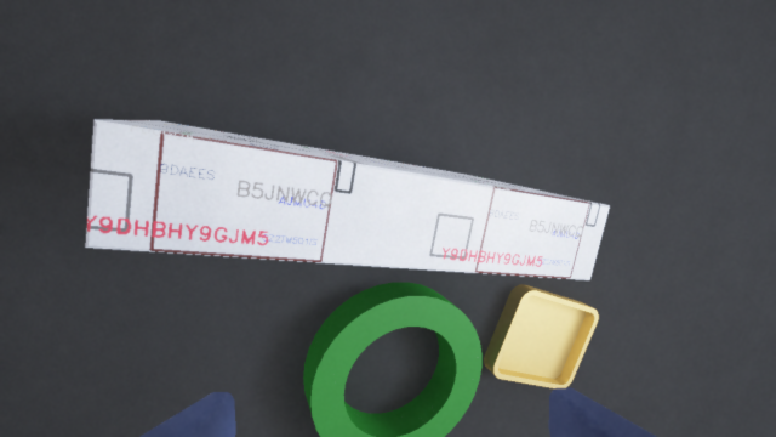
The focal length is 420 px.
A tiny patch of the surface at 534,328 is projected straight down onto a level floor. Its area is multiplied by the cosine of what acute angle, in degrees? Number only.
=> 0
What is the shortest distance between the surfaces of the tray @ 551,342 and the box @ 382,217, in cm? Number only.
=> 8
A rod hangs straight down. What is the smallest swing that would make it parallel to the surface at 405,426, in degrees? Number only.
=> 1
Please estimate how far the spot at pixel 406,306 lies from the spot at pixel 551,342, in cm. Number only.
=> 15
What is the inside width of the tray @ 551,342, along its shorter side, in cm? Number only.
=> 6
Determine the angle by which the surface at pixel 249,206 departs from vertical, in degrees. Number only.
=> 90
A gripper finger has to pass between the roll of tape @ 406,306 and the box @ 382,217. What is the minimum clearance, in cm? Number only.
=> 4
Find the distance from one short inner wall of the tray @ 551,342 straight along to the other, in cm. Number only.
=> 7
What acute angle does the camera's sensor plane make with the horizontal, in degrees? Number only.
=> 25
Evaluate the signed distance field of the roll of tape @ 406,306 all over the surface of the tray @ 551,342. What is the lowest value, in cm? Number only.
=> 2
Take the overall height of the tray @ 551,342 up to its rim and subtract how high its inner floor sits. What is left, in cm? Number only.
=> 1
